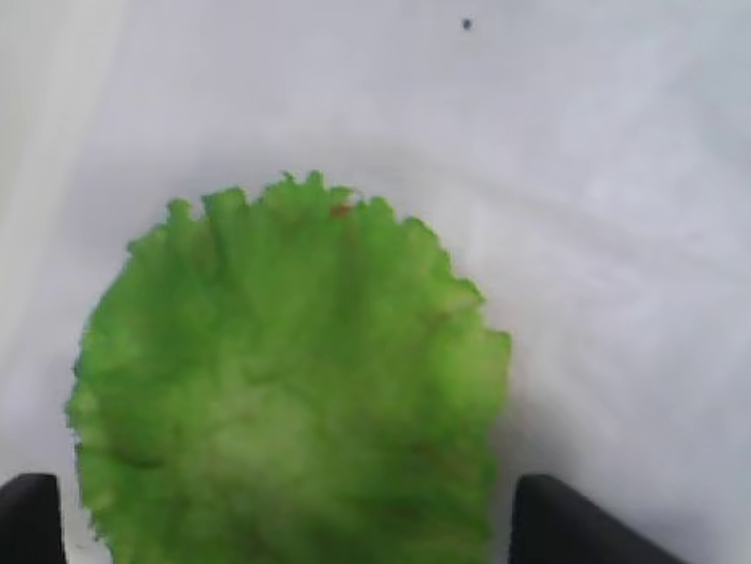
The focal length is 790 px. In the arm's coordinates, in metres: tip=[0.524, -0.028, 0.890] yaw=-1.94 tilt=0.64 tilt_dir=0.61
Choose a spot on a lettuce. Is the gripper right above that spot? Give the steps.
Lettuce: pixel (289, 427)
Where the gripper would land: (413, 464)
Offset right in the picture ≈ -0.030 m
Offset up in the picture ≈ 0.006 m
Picture right, in the arm's axes = (cos(yaw), sin(yaw)) = (cos(-1.94), sin(-1.94)) = (-0.361, -0.933)
Picture up, in the arm's axes = (-sin(yaw), cos(yaw)) = (0.933, -0.361)
Move = offset right × picture right + offset up × picture up = -0.030 × (-0.361, -0.933) + 0.006 × (0.933, -0.361) = (0.016, 0.026) m
Goal = tip + move = (0.524, -0.028) + (0.016, 0.026) = (0.540, -0.002) m
Length of the move = √(0.016² + 0.026²) = 0.031 m
Lined up (within 0.02 m)? 0.031 ≥ 0.02, so no
